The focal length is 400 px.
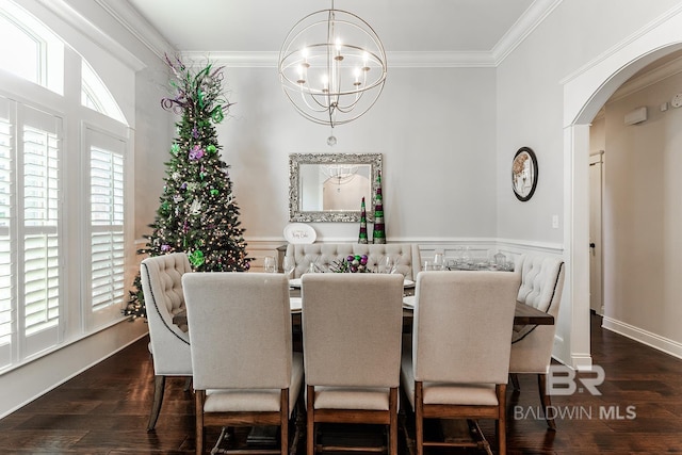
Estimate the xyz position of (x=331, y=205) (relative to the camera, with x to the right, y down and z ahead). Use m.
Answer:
(-0.11, -0.27, 4.85)

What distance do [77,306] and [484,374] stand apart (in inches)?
122

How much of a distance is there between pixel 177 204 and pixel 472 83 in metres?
3.63

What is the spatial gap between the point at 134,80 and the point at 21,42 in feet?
3.92

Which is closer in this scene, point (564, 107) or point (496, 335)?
point (496, 335)

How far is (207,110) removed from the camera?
3.96 meters

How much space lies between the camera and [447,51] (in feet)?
15.5

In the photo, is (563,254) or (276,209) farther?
(276,209)

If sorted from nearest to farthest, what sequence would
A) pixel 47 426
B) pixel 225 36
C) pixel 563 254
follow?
1. pixel 47 426
2. pixel 563 254
3. pixel 225 36

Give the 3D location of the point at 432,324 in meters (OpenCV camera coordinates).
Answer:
(0.41, 0.44, 1.81)

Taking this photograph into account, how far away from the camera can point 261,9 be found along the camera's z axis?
3.75m

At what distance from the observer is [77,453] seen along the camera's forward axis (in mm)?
2123

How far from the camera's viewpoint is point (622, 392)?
2.86 m

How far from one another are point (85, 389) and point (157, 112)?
9.67 ft

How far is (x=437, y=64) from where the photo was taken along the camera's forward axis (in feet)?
15.8

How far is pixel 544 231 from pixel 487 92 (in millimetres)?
2001

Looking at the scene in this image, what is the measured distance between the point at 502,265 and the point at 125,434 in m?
3.46

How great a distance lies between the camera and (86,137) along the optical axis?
331cm

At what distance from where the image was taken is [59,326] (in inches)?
119

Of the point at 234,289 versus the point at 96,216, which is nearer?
the point at 234,289

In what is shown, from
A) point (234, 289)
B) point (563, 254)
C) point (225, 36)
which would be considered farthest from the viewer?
point (225, 36)

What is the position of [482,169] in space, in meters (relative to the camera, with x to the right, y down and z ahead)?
(1.70, -0.69, 4.86)

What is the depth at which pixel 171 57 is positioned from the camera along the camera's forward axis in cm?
467
